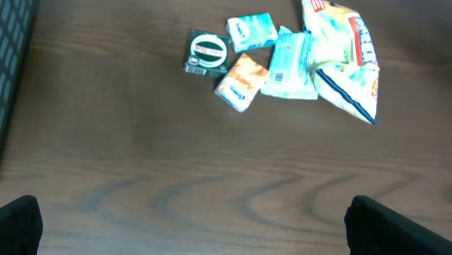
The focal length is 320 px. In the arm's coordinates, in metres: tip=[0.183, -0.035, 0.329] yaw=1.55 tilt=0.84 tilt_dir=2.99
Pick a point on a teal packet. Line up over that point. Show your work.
Teal packet: pixel (252, 30)
Where the gripper would land: (150, 222)
Error right in the picture: about 0.141 m
Error up in the picture: about 0.283 m
Picture right, in the arm's axes = (cos(yaw), sin(yaw)) = (cos(1.55), sin(1.55)) = (0.021, 1.000)
Picture up, in the arm's axes = (-sin(yaw), cos(yaw)) = (-1.000, 0.021)
Move = error right * picture right + error up * picture up = 0.141 * (0.021, 1.000) + 0.283 * (-1.000, 0.021) = (-0.280, 0.147) m
Target = tip + move = (0.183, -0.035) + (-0.280, 0.147) = (-0.097, 0.112) m
Distance to move = sqrt((-0.280)^2 + 0.147^2) = 0.316 m
Lined up already (within 0.02 m)? 0.316 >= 0.02, so no
